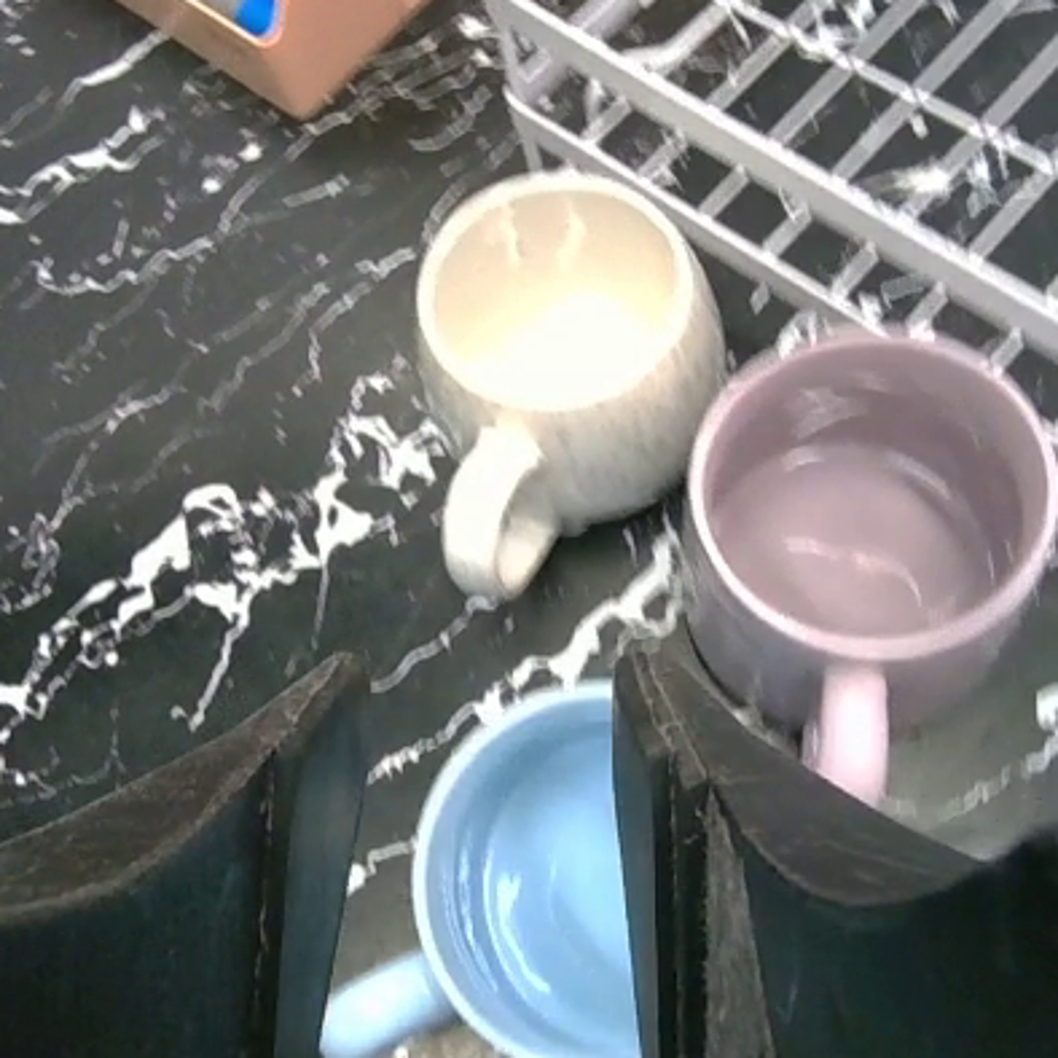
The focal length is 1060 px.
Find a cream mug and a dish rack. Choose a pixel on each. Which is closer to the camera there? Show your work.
Cream mug: at (562, 342), depth ≈ 33.4 cm
Dish rack: at (1032, 140), depth ≈ 38.8 cm
Depths: 33.4 < 38.8
Closer: cream mug
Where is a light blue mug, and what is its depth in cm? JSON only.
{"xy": [524, 906], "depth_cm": 27.0}
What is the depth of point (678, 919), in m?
0.109
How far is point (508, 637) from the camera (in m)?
0.358
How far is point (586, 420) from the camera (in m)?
0.291
